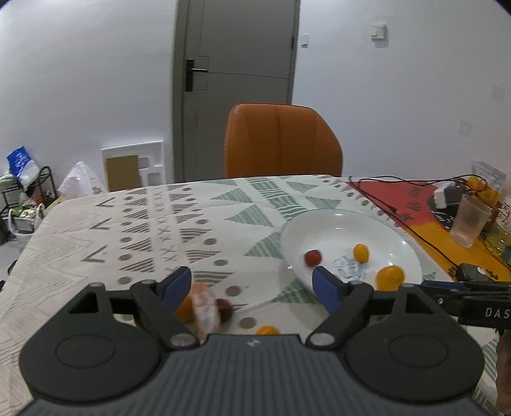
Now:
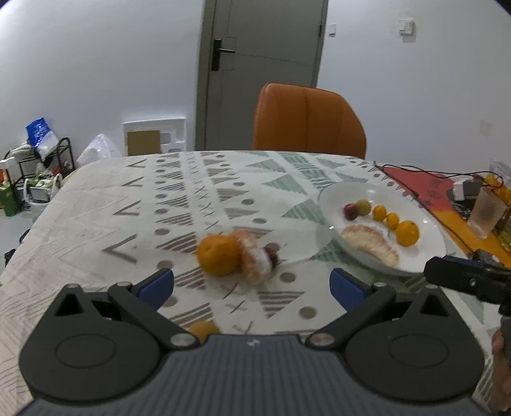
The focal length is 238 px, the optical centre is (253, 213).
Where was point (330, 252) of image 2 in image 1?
[293, 293]
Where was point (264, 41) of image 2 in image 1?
[237, 57]
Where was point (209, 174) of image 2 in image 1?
[174, 211]
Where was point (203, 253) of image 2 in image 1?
hidden
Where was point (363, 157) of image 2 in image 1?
[339, 173]
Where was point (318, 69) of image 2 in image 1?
[292, 82]
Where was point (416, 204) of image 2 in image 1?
[392, 223]
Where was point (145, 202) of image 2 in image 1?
[111, 247]
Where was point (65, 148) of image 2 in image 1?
[47, 177]
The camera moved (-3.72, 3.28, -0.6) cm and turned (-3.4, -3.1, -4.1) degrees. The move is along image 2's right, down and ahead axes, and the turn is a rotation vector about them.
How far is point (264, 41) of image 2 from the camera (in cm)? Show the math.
Match in image 1: (237, 57)
Lens distortion: too large to triangulate
Depth ≈ 131.7 cm
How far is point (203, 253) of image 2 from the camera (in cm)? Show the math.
Match in image 1: hidden, so can't triangulate
Depth ≈ 22.1 cm
